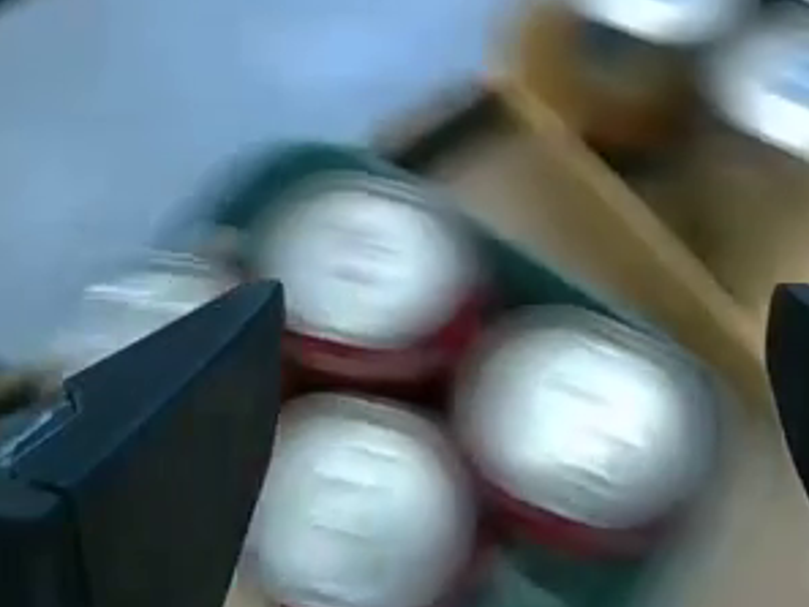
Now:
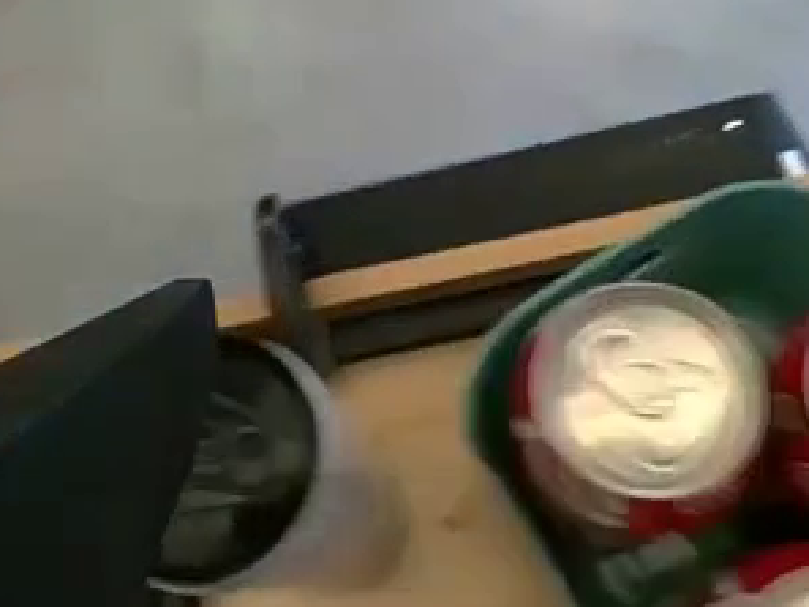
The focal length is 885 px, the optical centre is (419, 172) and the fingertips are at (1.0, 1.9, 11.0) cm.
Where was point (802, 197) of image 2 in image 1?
[316, 151]
